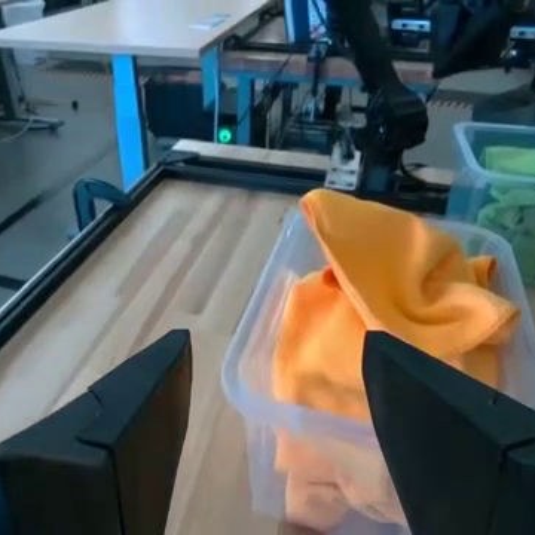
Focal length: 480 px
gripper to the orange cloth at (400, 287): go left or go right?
right
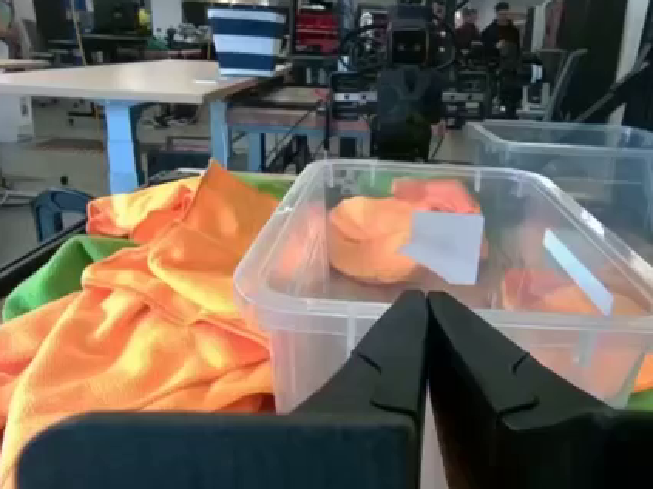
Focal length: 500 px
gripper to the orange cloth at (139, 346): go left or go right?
left
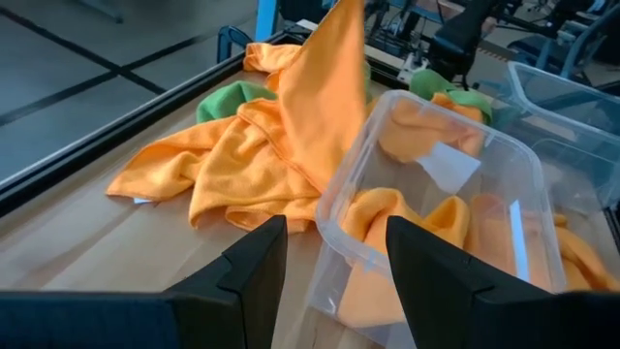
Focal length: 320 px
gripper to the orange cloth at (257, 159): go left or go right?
left
